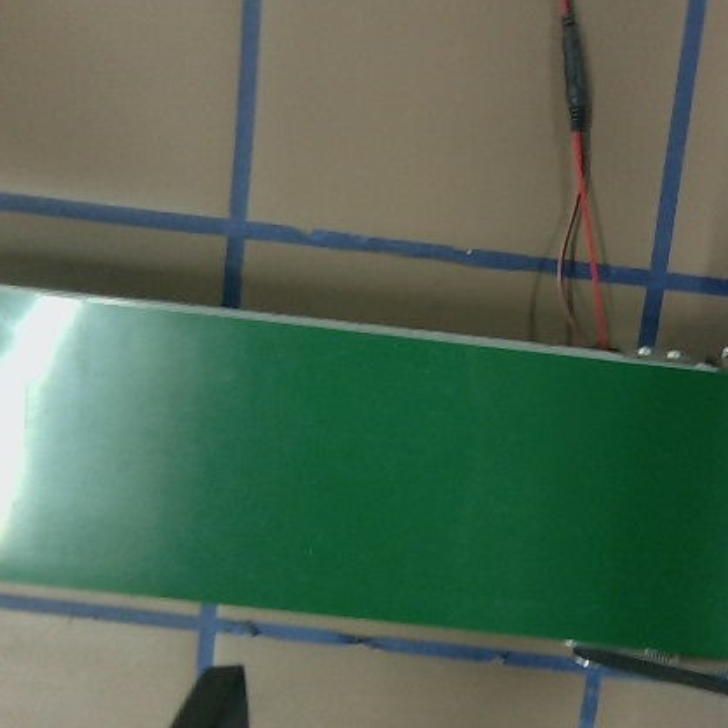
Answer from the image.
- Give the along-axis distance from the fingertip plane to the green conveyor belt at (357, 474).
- Roughly 25.8 centimetres.
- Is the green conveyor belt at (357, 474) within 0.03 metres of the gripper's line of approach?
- No.
